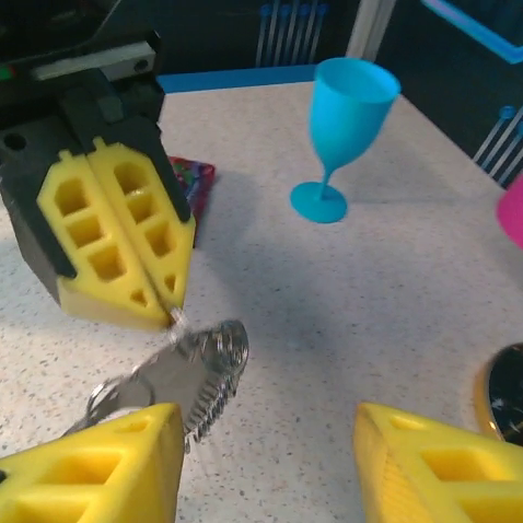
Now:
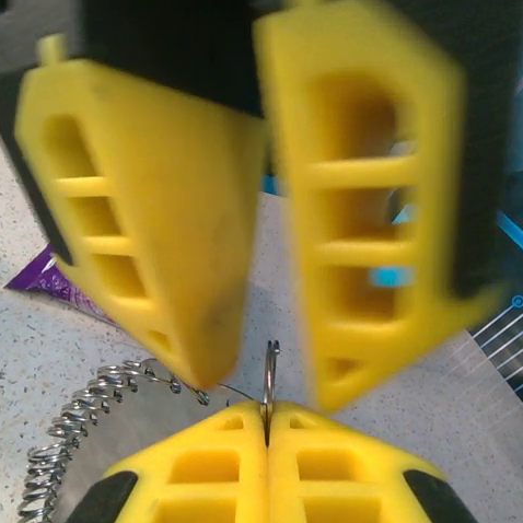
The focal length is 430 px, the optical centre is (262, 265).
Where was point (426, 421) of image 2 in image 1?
[405, 245]
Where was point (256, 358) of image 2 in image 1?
[241, 228]
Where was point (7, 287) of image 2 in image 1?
hidden
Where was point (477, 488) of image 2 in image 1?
[453, 287]
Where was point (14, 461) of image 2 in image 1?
[72, 325]
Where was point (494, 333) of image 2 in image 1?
[489, 151]
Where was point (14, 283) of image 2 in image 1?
hidden
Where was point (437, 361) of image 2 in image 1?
[425, 193]
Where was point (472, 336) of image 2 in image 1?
[473, 160]
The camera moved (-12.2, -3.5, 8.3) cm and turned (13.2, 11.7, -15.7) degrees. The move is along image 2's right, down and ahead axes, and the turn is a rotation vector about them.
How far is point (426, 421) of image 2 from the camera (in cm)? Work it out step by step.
Match in image 1: (405, 245)
Lens distortion: small
Corrected for the turn = (405, 245) rotated by (-13.2, -11.7, 15.7) degrees = (302, 370)
Parallax in x = 302 - 426 = -124 px
Pixels from centre = 302 - 262 = 40 px
Depth = (focal length * move right - pixels from centre * move ahead) / parallax = (430 * (-12.2) - 40 * 8.3) / (-124) = (-5246 - 332) / (-124) = -5578 / (-124) = 45.0 cm
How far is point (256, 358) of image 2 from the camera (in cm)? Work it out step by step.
Match in image 1: (241, 228)
Lens distortion: small
Corrected for the turn = (241, 228) rotated by (-13.2, -11.7, 15.7) degrees = (149, 310)
Parallax in x = 149 - 256 = -107 px
Pixels from centre = 149 - 262 = -113 px
Depth = (focal length * move right - pixels from centre * move ahead) / parallax = (430 * (-12.2) - (-113) * 8.3) / (-107) = (-5246 - (-937.9)) / (-107) = -4308.1 / (-107) = 40.3 cm
